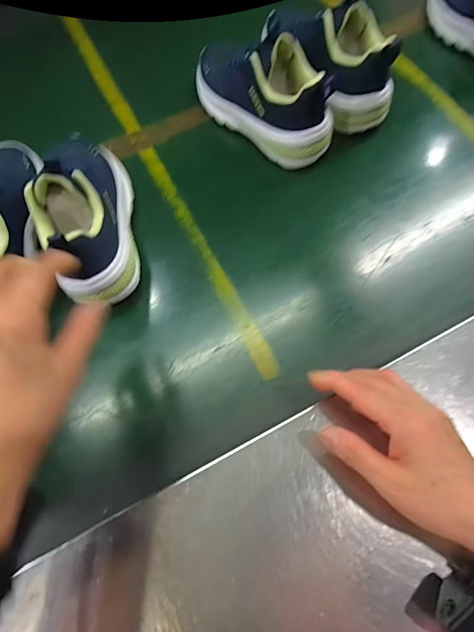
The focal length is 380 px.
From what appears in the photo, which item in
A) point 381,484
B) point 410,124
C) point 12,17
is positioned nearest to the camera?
point 381,484

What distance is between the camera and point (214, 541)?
11.05 inches

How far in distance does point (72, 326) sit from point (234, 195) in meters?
0.265

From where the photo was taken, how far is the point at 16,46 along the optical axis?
0.711 m

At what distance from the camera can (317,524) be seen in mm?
282

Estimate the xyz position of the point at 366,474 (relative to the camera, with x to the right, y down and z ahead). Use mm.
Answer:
(86, 106, 253)

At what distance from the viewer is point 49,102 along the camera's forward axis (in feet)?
2.512

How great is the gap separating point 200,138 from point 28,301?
1.123 feet

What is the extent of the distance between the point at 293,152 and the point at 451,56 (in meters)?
0.273

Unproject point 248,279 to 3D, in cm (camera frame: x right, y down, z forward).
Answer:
(1.2, -3.8, 39.7)

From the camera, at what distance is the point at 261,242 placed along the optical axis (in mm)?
415

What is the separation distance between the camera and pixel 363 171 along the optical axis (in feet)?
1.427

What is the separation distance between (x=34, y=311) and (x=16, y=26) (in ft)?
2.580

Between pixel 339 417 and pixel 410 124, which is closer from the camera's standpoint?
pixel 339 417

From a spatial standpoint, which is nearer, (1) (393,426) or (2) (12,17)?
(1) (393,426)

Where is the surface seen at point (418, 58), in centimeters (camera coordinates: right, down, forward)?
(25.1, -35.6, 52.5)

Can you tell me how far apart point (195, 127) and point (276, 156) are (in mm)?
117

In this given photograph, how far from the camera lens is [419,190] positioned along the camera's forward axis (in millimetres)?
413

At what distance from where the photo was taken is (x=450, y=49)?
0.489 metres

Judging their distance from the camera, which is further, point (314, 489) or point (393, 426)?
point (314, 489)

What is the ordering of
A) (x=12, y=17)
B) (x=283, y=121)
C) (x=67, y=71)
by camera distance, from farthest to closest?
(x=67, y=71) → (x=12, y=17) → (x=283, y=121)

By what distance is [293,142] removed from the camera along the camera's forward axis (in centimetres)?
41.1

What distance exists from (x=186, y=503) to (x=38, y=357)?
160mm
